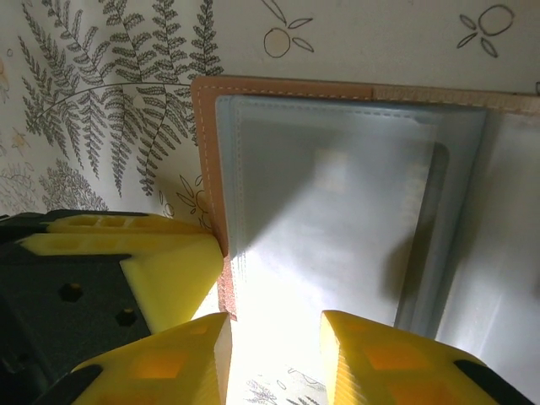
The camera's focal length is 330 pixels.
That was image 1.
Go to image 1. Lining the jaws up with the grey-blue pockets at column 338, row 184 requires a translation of 0.7 inches right and 1.5 inches up.
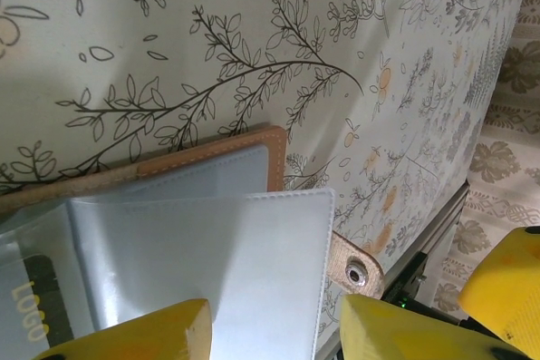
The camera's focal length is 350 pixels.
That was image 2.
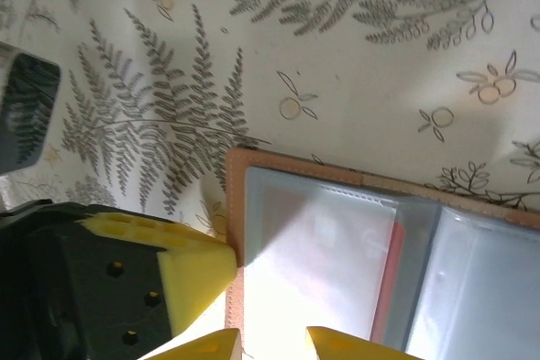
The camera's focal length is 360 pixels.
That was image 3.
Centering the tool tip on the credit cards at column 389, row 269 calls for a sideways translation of 1.5 inches right.
